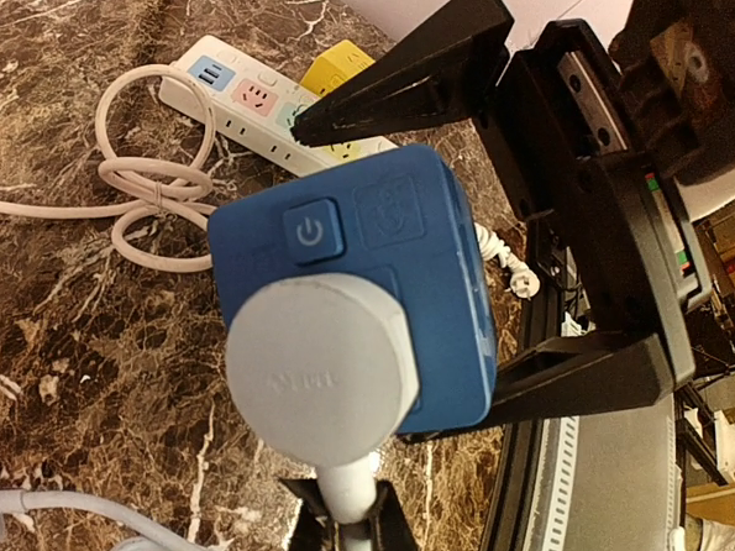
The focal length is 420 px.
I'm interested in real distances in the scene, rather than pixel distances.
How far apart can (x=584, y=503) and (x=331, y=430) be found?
45.9 centimetres

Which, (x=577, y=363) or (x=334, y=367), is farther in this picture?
(x=577, y=363)

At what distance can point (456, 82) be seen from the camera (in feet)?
0.457

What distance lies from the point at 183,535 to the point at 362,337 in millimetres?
206

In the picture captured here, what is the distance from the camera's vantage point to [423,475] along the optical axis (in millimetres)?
293

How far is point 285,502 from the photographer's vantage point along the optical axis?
0.759 feet

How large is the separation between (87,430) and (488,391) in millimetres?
212

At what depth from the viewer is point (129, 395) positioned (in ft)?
0.676

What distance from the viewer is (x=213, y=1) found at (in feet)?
1.261

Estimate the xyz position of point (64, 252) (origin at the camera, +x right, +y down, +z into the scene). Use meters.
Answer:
(-0.184, -0.014, 0.213)

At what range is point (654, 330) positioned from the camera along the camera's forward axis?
101 mm

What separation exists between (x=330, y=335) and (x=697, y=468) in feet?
3.230

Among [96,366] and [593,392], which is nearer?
[593,392]

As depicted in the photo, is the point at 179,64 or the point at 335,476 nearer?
the point at 335,476

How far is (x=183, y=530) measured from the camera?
19.1 centimetres

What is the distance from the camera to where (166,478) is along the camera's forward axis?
0.651ft

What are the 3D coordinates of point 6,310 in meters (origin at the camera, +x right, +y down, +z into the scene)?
(-0.204, 0.020, 0.179)

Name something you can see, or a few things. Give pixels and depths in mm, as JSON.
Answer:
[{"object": "grey-white plug", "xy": [319, 367], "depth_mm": 72}]
